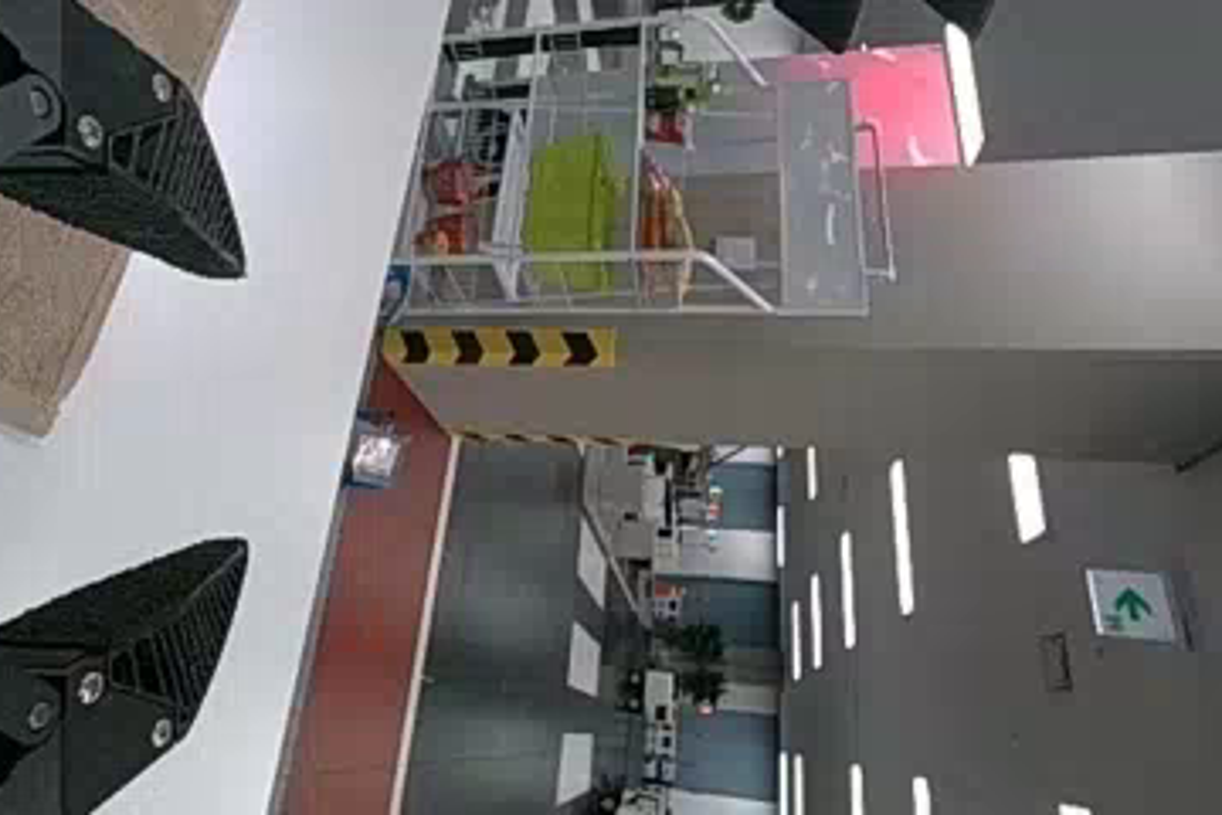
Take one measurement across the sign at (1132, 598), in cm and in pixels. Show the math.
Real size ≈ 22.0 cm
Opposite edges: (1132, 572), (1132, 636)
Apparent size = 636 - 572 = 64 px
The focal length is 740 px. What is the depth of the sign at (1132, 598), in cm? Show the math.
Depth = focal length × real size / apparent size = 740 × 22.0 / 64 = 254.4 cm
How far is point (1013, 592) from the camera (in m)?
3.897
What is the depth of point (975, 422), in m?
2.470
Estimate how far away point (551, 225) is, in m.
1.732
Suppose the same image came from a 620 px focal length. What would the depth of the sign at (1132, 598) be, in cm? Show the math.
Depth = focal length × real size / apparent size = 620 × 22.0 / 64 = 213.1 cm
